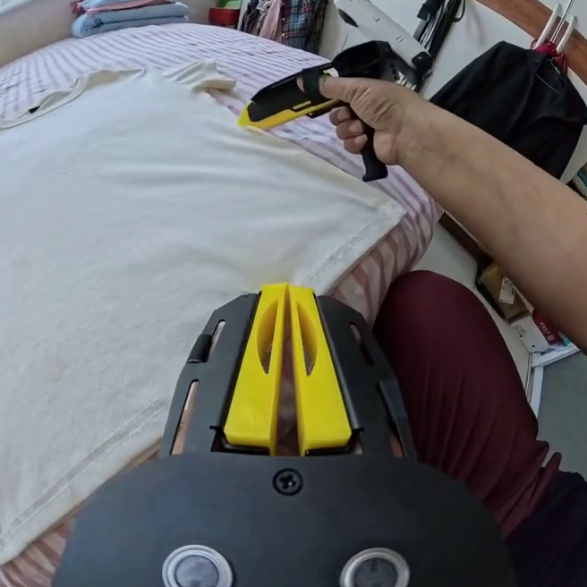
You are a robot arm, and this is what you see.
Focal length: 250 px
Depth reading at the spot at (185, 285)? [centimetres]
about 23.0cm
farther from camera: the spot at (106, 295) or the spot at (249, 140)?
the spot at (249, 140)
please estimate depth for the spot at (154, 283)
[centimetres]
about 22.3cm
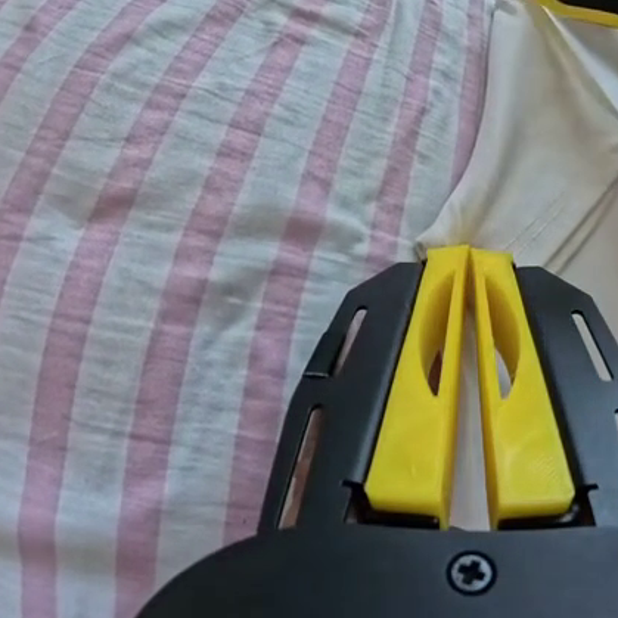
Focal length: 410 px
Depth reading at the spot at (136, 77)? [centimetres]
about 21.0cm
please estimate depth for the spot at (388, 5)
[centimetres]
about 27.2cm
